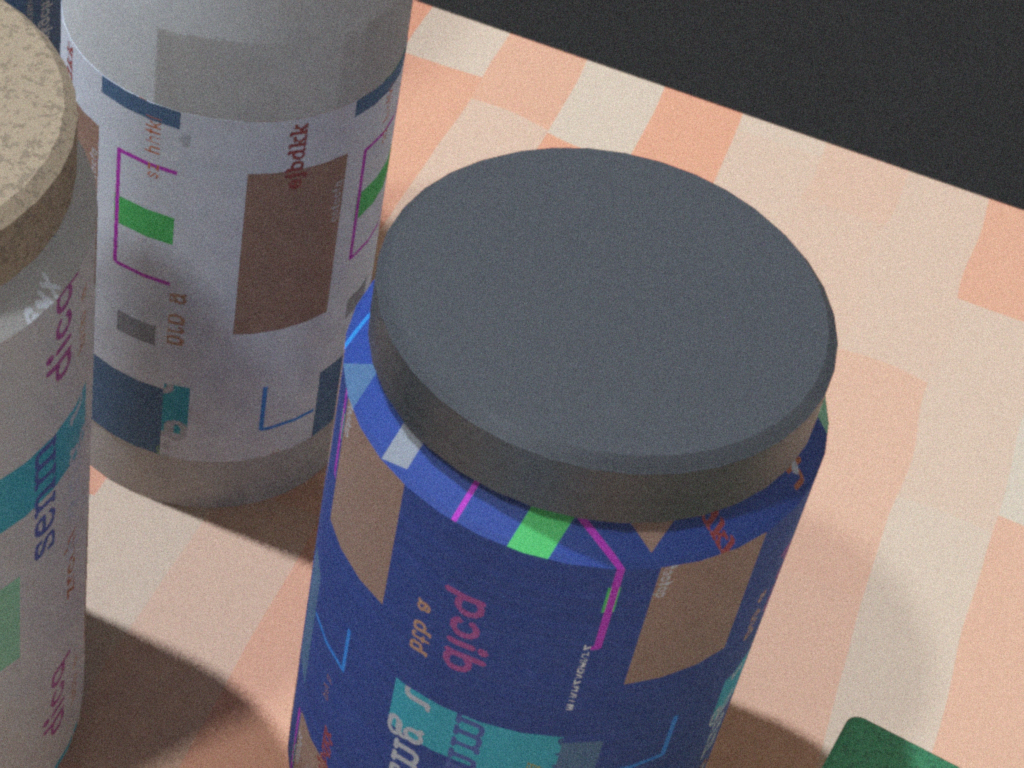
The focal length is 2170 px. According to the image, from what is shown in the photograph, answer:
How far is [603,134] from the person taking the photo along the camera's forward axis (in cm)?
59.2

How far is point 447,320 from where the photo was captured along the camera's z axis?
1.099ft

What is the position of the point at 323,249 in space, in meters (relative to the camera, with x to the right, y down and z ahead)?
(-0.038, -0.027, 0.434)

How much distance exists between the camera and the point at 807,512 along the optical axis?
50.5 cm

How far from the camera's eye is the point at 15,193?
12.30 inches

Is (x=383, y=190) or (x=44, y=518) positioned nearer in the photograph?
(x=44, y=518)

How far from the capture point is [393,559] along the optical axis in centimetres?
34.9

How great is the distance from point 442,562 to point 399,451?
0.74 inches

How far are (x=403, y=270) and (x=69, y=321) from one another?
0.052 m

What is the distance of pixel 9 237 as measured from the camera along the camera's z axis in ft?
1.025

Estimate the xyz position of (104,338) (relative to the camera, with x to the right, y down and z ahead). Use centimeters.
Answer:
(-8.4, -0.9, 45.0)

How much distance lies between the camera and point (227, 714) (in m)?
0.440

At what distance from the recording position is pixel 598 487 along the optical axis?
32.3 cm

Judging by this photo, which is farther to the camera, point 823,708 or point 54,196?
point 823,708

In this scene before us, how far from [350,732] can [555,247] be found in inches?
3.85

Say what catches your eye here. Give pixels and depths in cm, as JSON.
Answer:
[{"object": "jar", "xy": [559, 470], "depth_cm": 32.2}]

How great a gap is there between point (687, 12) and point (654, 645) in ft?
5.433

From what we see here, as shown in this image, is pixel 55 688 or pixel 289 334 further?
pixel 289 334
